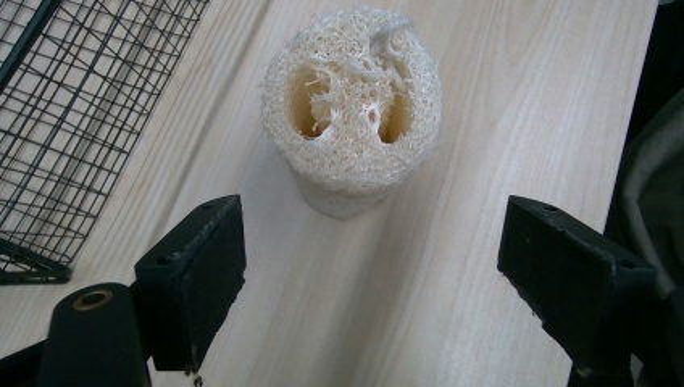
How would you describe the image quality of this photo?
Slightly soft and grainy
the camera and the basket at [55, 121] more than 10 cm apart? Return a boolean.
true
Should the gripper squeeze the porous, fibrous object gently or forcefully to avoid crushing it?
Gently
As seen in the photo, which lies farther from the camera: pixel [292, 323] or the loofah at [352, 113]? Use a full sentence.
Of pixel [292, 323] and the loofah at [352, 113], the one sitting further away is pixel [292, 323].
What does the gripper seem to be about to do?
Pick up the loofah
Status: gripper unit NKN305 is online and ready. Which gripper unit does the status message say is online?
Unit NKN305
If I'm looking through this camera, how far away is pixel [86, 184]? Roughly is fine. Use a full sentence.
In this image, the depth of pixel [86, 184] is roughly 20 cm.
